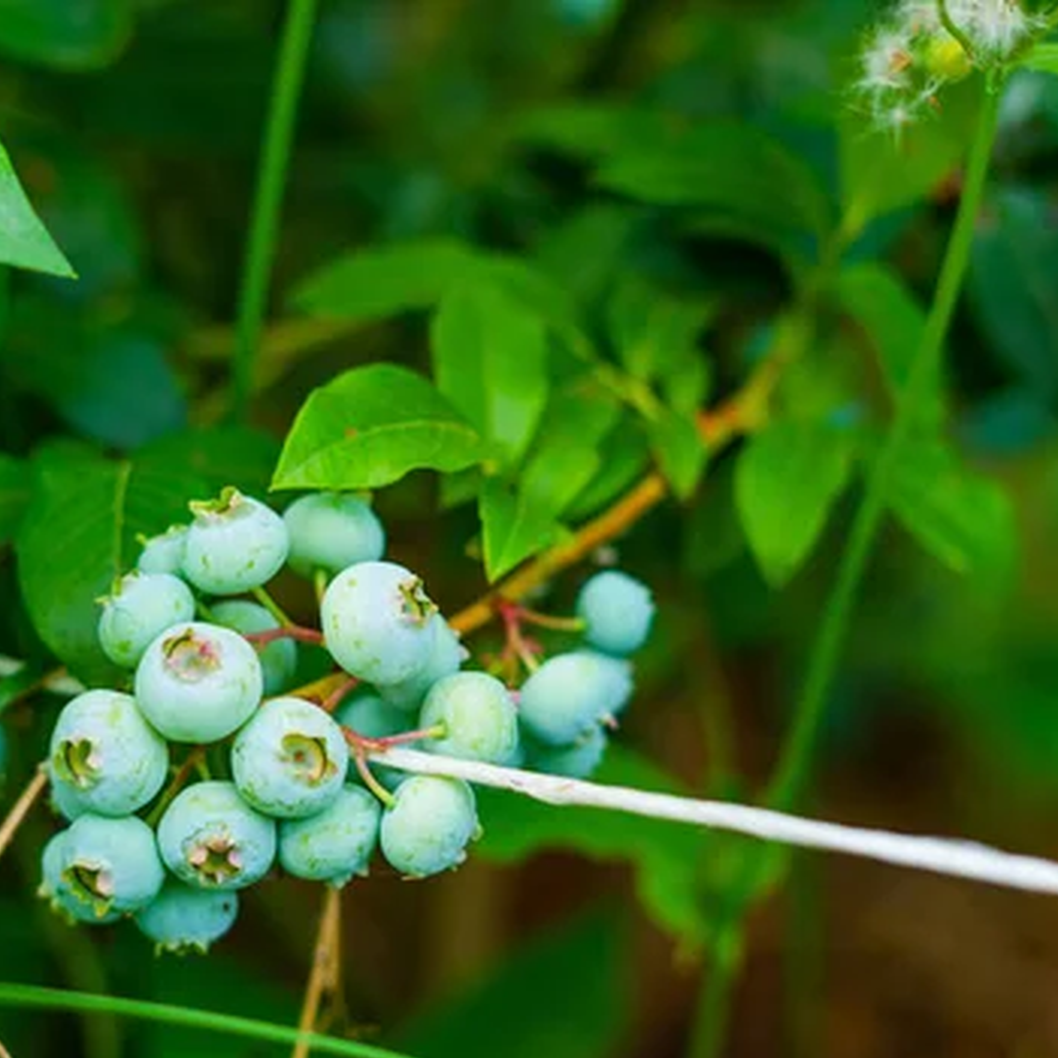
From where the picture was taken, the surface at x=370, y=421 is about 272 mm away.
From where the picture was taken, the surface at x=370, y=633 is about 249 mm away.
From where the picture was taken, the surface at x=225, y=566 is about 254 mm away.
From where the picture was taken, the green unripe blueberry located at x=197, y=681 is about 242 mm away.
From where the picture was taken, the blueberry cluster located at x=285, y=733 is about 245 mm away.
